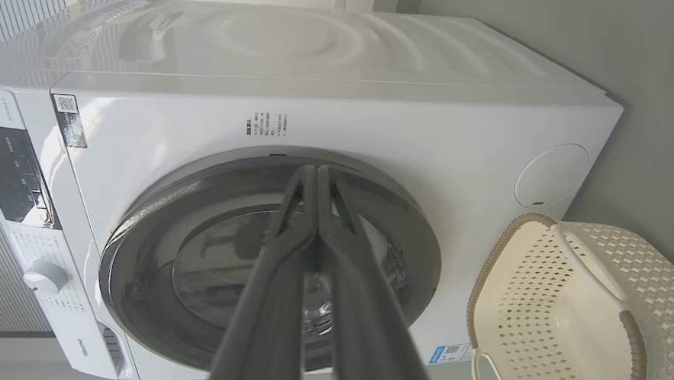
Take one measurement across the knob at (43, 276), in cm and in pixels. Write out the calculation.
Real size ≈ 5.4 cm
Edges: (30, 265), (60, 290)
Apparent size = √((60 - 30)² + (290 - 265)²) = 39 px
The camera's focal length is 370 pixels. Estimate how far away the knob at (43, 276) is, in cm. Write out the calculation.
Distance from the camera = focal length × real size / apparent size = 370 × 5.4 / 39 = 51.2 cm
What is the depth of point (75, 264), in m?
0.529
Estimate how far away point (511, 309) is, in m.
0.592
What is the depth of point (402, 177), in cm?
48.8
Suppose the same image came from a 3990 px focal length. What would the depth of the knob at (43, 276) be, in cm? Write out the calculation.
Distance from the camera = focal length × real size / apparent size = 3990 × 5.4 / 39 = 552.5 cm
